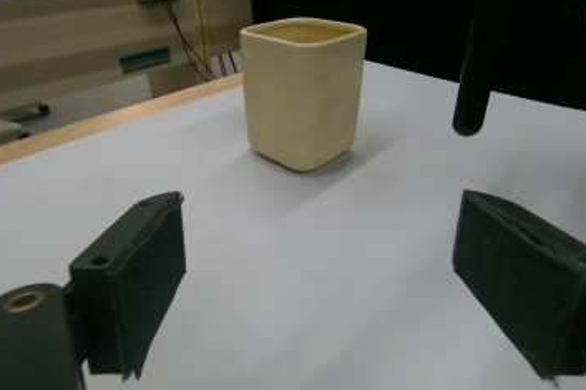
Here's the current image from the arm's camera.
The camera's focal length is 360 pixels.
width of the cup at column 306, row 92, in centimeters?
around 9.6cm

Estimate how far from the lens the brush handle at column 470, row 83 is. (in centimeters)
around 19.1cm

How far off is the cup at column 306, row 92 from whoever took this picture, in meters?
around 0.265m

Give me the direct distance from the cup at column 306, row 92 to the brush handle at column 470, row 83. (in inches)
around 4.4in

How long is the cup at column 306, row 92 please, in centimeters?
around 13.8cm

